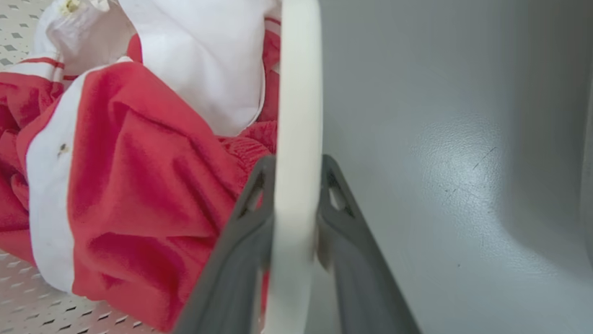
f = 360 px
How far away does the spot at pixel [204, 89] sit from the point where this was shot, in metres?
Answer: 0.189
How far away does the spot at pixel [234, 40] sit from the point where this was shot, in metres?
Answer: 0.181
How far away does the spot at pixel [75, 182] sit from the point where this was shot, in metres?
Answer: 0.134
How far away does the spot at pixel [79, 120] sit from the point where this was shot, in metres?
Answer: 0.133
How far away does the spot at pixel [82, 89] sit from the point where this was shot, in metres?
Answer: 0.136
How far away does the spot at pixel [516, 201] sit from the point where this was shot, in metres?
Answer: 0.245
